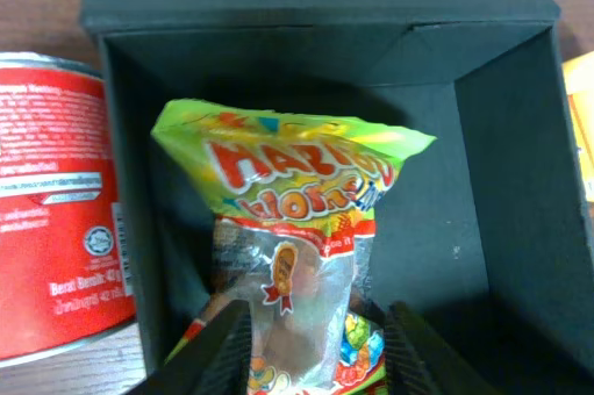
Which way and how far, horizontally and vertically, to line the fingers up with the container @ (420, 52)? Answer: 2.0 in right / 2.0 in up
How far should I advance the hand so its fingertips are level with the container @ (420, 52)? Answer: about 4.9 in
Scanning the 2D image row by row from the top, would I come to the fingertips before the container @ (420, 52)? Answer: no
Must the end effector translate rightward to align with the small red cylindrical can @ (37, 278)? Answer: no
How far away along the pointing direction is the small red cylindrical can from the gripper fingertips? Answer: about 1.1 in
